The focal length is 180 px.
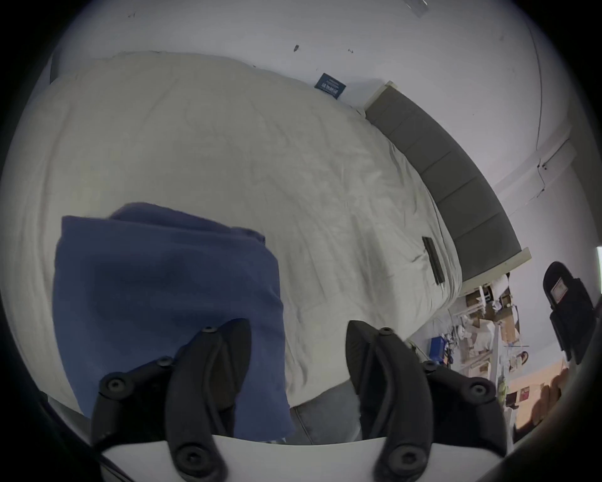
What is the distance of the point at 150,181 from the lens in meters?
0.148

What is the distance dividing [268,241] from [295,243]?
3.5 centimetres

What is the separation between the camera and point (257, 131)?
0.278 metres

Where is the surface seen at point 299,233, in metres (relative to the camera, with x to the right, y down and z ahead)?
(-0.002, -0.011, 0.231)

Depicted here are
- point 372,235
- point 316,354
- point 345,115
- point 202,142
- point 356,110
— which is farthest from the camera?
point 356,110

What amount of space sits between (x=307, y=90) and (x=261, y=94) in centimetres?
42.8

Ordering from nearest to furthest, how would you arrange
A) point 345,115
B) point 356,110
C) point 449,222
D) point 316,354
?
1. point 316,354
2. point 449,222
3. point 345,115
4. point 356,110

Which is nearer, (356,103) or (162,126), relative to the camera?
(162,126)

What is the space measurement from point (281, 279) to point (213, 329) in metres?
0.110

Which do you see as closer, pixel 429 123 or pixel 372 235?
pixel 372 235

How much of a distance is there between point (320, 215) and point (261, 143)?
0.160m

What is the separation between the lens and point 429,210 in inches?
21.84

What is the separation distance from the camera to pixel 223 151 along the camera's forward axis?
22.1cm

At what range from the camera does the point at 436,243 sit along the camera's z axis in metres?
0.503

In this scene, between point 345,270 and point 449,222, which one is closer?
point 345,270

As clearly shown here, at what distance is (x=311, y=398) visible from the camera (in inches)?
5.80

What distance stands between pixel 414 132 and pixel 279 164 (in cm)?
80.1

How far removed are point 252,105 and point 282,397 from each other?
505 mm

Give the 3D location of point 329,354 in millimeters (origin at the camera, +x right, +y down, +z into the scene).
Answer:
(32, 130, 179)

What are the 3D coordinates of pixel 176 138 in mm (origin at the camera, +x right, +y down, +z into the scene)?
(-177, -147, 186)

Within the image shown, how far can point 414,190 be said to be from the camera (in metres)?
0.568

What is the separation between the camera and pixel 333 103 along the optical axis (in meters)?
0.711

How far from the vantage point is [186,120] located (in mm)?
206
